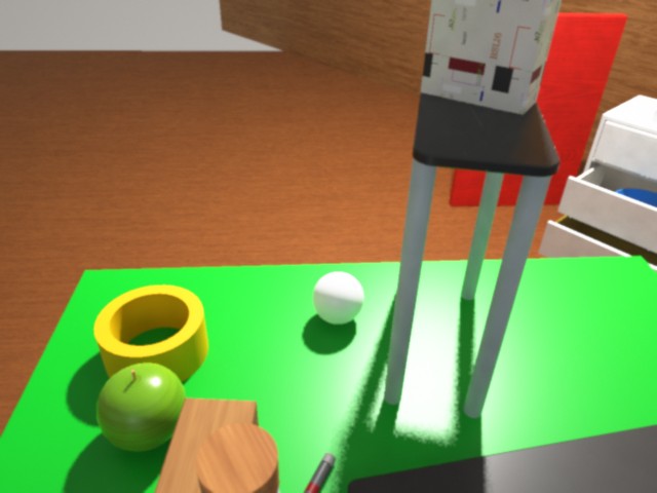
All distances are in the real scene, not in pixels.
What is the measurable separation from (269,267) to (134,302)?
0.589 ft

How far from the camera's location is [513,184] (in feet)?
7.718

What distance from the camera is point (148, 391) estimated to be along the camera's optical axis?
16.72 inches

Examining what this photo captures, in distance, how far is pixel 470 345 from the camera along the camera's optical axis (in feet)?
1.851

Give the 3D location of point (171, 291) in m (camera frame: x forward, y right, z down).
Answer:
(0.554, -0.165, 0.047)

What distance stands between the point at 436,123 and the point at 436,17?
0.286 ft

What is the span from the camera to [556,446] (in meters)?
0.451

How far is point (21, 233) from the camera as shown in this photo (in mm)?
2149

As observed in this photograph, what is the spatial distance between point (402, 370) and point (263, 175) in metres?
2.231

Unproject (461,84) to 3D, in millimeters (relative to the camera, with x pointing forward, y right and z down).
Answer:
(415, 105, -128)

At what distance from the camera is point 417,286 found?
419 millimetres

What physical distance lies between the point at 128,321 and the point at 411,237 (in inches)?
12.79

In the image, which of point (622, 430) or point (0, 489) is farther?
point (622, 430)

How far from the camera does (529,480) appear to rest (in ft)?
1.394

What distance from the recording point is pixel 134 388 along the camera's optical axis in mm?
424

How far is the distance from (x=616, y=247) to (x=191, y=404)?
5.337 ft

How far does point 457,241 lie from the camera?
85.32 inches

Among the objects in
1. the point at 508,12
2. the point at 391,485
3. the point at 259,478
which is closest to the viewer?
the point at 259,478

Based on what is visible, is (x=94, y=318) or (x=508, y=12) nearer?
(x=508, y=12)

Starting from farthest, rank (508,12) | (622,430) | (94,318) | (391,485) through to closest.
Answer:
1. (94,318)
2. (622,430)
3. (391,485)
4. (508,12)

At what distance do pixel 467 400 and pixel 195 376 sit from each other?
0.263m

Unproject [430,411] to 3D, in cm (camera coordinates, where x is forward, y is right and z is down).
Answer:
(49.3, 9.6, 15.5)
